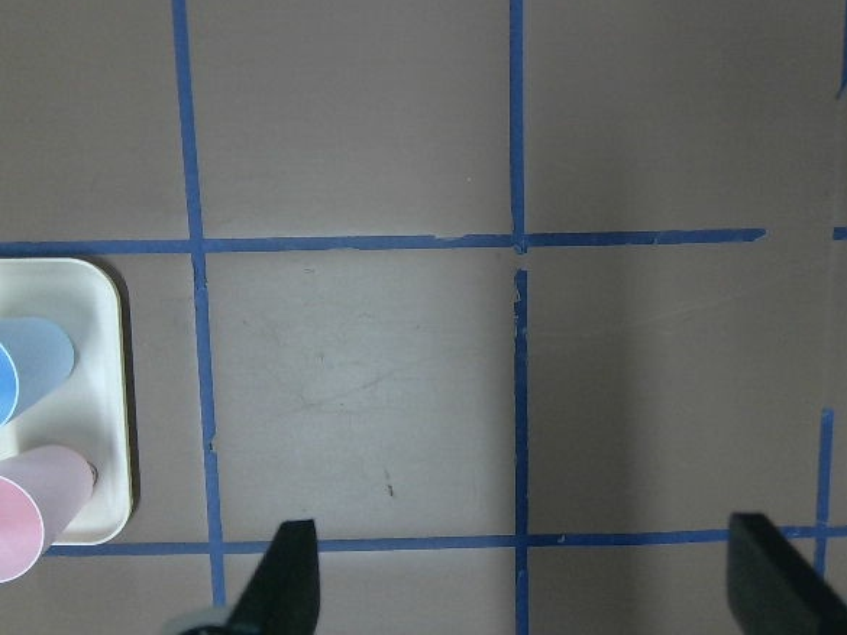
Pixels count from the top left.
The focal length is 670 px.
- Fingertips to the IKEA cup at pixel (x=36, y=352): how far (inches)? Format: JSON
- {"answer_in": 16.7}
